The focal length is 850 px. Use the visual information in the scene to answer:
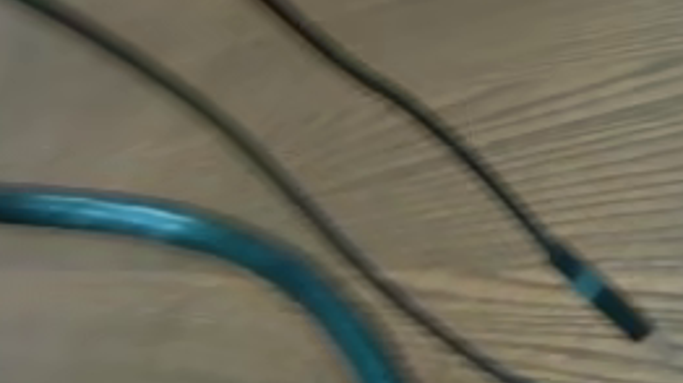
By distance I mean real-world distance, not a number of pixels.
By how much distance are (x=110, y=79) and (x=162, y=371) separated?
1.271ft

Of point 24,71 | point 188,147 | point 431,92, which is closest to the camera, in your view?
point 431,92

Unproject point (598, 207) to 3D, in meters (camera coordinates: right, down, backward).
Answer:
(0.124, 0.007, -0.398)

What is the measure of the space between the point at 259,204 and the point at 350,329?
5.92 inches

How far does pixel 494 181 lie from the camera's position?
454 mm

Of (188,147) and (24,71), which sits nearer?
(188,147)

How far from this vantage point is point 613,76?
43.4 cm

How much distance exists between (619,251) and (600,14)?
0.505 ft

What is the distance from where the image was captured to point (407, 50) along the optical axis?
56.6 centimetres

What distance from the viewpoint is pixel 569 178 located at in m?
0.42

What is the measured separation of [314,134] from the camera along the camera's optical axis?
58.9cm

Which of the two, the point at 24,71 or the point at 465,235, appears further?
the point at 24,71

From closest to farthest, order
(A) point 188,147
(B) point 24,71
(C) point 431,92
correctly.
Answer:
(C) point 431,92
(A) point 188,147
(B) point 24,71

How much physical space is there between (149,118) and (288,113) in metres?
0.19

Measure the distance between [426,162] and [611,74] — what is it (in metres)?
0.12

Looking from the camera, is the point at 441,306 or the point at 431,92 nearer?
the point at 441,306

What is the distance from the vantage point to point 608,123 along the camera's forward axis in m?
0.42

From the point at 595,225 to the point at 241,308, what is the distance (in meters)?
0.24

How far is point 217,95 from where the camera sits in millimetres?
708

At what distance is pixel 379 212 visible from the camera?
504mm

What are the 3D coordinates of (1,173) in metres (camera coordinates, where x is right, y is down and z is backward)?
(-0.345, -0.016, -0.933)

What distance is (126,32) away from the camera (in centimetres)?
90.3

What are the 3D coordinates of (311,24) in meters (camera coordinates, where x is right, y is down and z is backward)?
(-0.019, -0.125, -0.666)
